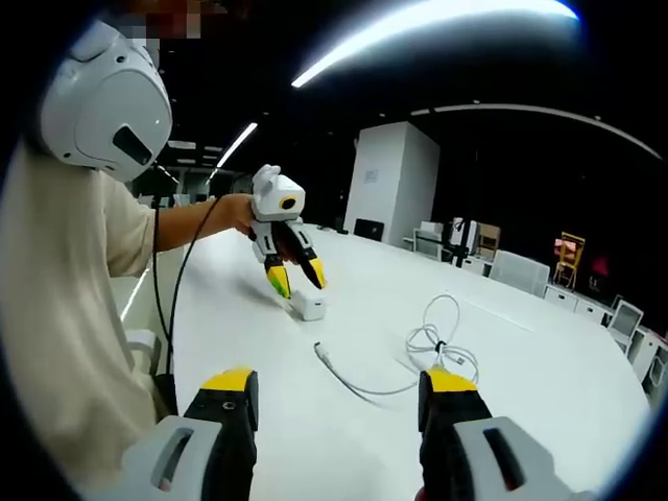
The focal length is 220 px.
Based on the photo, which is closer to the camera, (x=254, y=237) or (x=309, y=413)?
(x=309, y=413)

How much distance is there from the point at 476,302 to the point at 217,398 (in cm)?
60.4

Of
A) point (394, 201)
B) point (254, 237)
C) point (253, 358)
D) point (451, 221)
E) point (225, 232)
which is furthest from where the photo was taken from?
point (451, 221)

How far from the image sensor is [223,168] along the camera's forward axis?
4.946m

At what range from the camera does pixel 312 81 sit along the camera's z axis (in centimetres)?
221.9

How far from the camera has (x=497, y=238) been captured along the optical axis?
2555 mm

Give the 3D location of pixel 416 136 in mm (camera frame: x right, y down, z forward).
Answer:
(1208, -1964, 2791)

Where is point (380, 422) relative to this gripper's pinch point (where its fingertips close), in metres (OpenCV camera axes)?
(0.023, 0.069, 0.013)

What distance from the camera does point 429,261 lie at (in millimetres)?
1088

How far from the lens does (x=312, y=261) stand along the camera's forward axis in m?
0.356

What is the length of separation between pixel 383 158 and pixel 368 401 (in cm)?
336.8

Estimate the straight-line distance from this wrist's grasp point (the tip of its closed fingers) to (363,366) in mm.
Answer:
102

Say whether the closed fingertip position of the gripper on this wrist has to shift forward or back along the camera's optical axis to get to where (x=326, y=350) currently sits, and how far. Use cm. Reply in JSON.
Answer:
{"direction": "forward", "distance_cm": 10.6}

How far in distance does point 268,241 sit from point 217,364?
0.211 m

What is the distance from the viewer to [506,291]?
0.696m

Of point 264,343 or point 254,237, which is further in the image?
point 254,237

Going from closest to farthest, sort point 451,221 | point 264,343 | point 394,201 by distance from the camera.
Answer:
point 264,343, point 394,201, point 451,221

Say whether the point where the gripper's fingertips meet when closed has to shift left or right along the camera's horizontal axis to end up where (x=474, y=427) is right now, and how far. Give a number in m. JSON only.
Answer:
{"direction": "right", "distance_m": 0.036}

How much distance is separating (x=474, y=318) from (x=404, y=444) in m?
0.359

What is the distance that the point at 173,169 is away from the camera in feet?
14.231

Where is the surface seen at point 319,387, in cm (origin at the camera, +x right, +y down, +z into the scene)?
(-1.6, 10.8, 17.4)

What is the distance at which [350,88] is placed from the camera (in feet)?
7.442

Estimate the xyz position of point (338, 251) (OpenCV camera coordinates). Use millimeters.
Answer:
(5, -58, 902)

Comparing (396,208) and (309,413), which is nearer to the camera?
(309,413)

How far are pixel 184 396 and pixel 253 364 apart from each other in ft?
0.253

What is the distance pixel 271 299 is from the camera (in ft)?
1.113

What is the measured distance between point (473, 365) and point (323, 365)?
19.3cm
